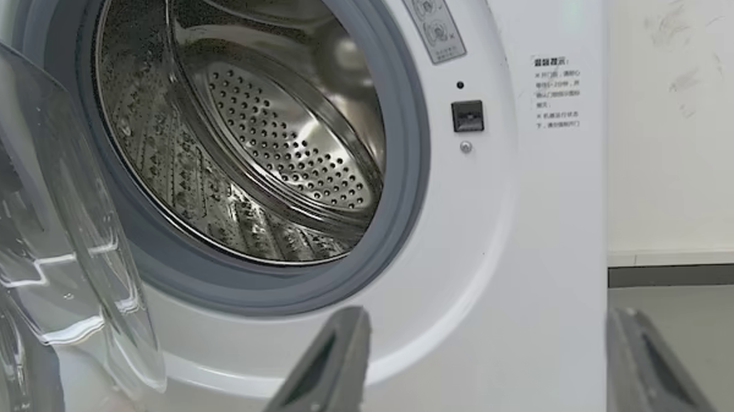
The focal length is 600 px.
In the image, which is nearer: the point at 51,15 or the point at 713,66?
the point at 51,15

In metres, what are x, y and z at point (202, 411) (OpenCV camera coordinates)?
(-0.167, 0.209, 0.627)

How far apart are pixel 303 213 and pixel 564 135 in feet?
1.989

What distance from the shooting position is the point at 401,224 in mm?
500

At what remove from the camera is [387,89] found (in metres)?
0.459

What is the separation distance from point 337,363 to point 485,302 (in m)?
0.403

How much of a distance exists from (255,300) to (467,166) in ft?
0.791

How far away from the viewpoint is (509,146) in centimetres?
44.3

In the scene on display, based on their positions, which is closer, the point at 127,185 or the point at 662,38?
the point at 127,185

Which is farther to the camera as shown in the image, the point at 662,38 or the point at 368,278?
the point at 662,38

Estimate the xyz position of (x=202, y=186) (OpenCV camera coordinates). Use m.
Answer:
(-0.222, -0.023, 0.894)

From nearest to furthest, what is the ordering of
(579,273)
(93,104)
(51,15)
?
(579,273) < (51,15) < (93,104)

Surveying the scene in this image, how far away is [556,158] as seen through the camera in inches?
16.64

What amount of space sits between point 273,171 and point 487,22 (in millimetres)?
597

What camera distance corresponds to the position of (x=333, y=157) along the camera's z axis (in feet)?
3.043

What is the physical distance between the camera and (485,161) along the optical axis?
1.505 ft

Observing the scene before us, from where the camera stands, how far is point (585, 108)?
1.324 ft

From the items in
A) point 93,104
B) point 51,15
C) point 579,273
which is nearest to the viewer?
point 579,273

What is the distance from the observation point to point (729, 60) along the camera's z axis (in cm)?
89.4

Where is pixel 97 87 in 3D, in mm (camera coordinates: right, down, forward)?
(-244, -105, 625)

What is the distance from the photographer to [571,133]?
41.2 centimetres

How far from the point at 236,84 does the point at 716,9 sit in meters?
0.712

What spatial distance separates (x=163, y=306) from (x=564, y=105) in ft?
1.355
